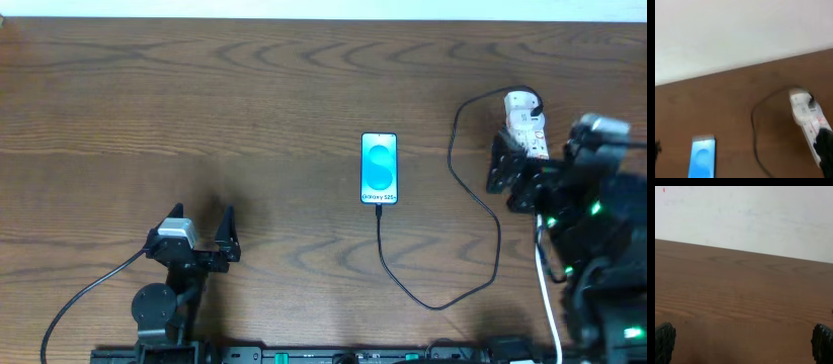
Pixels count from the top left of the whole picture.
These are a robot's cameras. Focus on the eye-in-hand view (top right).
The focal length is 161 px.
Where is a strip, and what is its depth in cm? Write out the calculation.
Location: (805, 119)
Edge pixels: (802, 130), (825, 118)
Size in pixels = √((825 − 802)² + (130 − 118)²) = 26 px
Real size ≈ 6.9 cm
Distance = focal length × real size ÷ size in pixels = 161 × 6.9 ÷ 26 = 42.7 cm
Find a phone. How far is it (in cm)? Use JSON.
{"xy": [702, 157], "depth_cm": 43.9}
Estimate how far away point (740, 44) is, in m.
0.587
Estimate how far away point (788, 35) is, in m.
0.570
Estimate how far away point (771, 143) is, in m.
0.431
